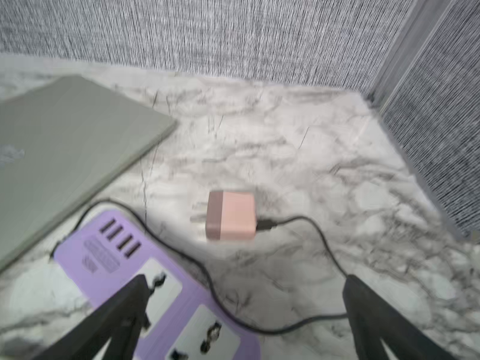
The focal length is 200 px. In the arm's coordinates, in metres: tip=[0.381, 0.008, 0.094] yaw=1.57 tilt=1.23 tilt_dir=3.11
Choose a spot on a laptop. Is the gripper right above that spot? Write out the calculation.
Laptop: pixel (55, 141)
Spot straight below the gripper: (240, 316)
Error right in the picture ≈ -0.228 m
Error up in the picture ≈ 0.163 m
Picture right, in the arm's axes = (cos(yaw), sin(yaw)) = (cos(1.57), sin(1.57)) = (0.001, 1.000)
Picture up, in the arm's axes = (-sin(yaw), cos(yaw)) = (-1.000, 0.001)
Move = error right * picture right + error up * picture up = -0.228 * (0.001, 1.000) + 0.163 * (-1.000, 0.001) = (-0.163, -0.228) m
Goal = tip + move = (0.381, 0.008) + (-0.163, -0.228) = (0.218, -0.220) m
Distance to move = sqrt((-0.163)^2 + (-0.228)^2) = 0.280 m
Lined up (within 0.02 m)? 0.280 >= 0.02, so no
